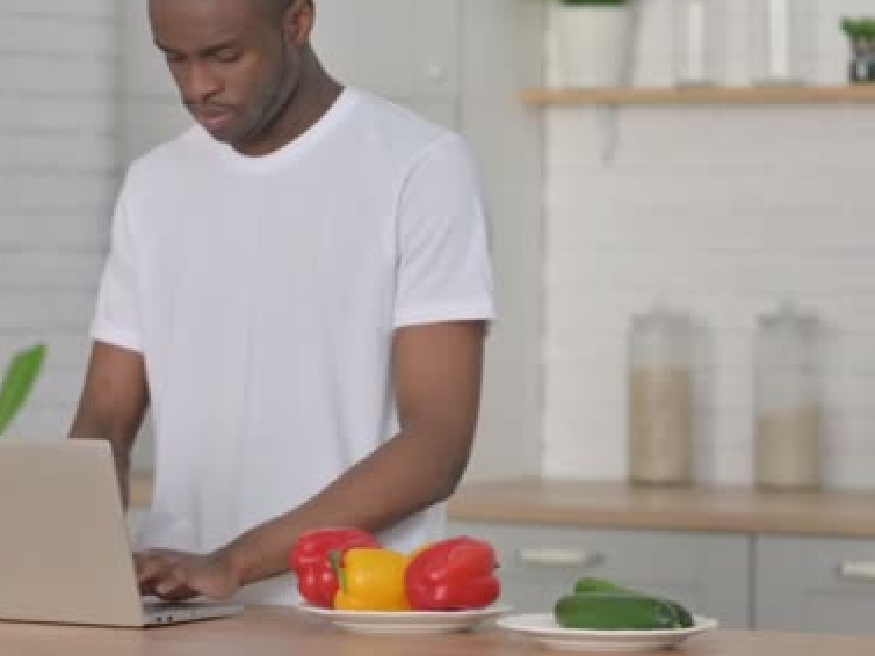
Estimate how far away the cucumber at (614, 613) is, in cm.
267.2
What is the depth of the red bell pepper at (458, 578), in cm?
278.3
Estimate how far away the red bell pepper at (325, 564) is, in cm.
287.3
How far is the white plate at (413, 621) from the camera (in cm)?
278.4
